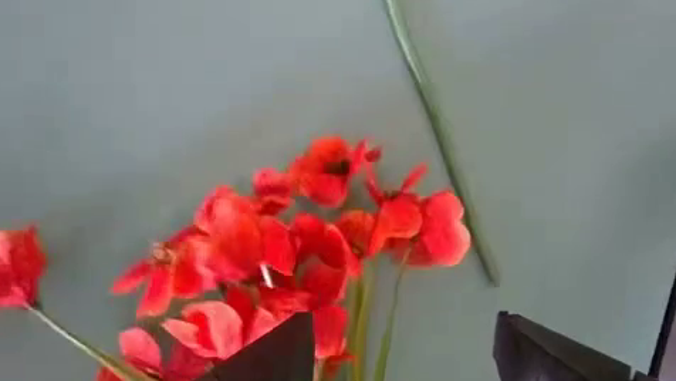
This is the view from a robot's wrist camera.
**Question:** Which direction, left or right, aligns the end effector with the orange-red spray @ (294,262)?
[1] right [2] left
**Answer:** [2]

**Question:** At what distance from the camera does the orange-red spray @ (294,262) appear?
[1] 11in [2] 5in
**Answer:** [2]

